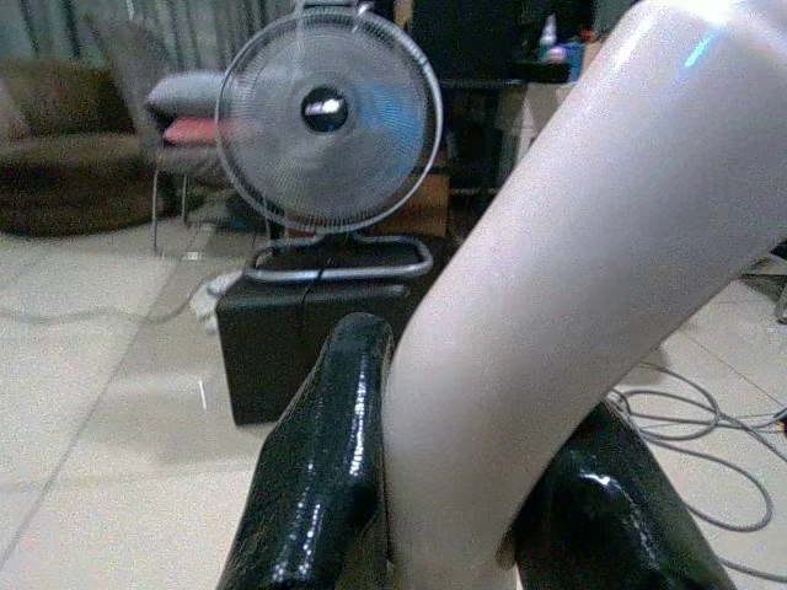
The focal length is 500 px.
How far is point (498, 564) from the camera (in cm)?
7.0
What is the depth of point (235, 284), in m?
0.958
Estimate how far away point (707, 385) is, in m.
1.134
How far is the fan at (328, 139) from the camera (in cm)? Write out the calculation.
Actual size ≈ 41.7 cm
Edges: (224, 163), (441, 114)
Apparent size = √((441 − 224)² + (163 − 114)²) = 222 px
Distance from the camera = focal length × actual size ÷ apparent size = 500 × 41.7 ÷ 222 = 93.9 cm
